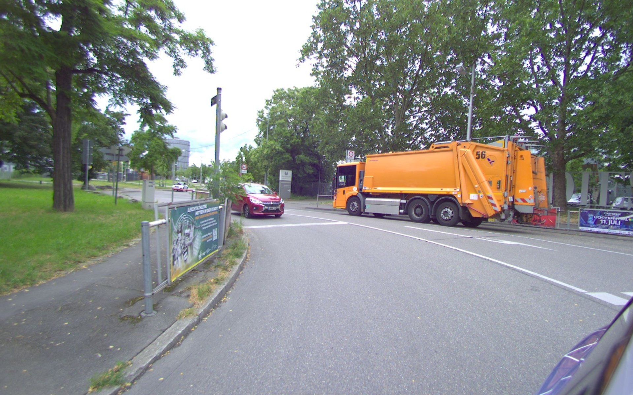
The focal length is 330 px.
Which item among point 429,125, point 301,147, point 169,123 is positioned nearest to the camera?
point 429,125

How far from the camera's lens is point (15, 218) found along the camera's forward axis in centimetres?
781

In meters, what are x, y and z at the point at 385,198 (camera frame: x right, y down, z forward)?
(3.56, 0.25, 15.85)

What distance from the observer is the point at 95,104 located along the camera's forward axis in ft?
34.5

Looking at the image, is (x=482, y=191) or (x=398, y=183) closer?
(x=482, y=191)

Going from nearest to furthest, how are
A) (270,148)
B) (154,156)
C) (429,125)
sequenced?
(429,125) < (270,148) < (154,156)

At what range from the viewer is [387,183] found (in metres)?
15.9

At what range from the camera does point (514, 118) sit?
21.6m

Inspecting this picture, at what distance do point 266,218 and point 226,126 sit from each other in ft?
18.8

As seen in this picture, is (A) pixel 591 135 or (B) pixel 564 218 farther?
(B) pixel 564 218

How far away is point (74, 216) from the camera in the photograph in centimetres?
895

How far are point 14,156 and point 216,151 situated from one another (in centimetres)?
2516

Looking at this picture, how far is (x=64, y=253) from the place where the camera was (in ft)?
16.7

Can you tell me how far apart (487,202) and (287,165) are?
3089 cm

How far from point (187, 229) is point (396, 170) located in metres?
12.5

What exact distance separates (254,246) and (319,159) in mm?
35230

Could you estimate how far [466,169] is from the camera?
13002 mm

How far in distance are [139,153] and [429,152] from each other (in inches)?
2082

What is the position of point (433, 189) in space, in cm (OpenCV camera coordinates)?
(519, -17, 1399)

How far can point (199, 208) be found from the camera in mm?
4837

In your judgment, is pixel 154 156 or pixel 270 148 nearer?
pixel 270 148

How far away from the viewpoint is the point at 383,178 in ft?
52.7

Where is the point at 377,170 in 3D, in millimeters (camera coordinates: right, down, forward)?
(3274, -1128, 16407)
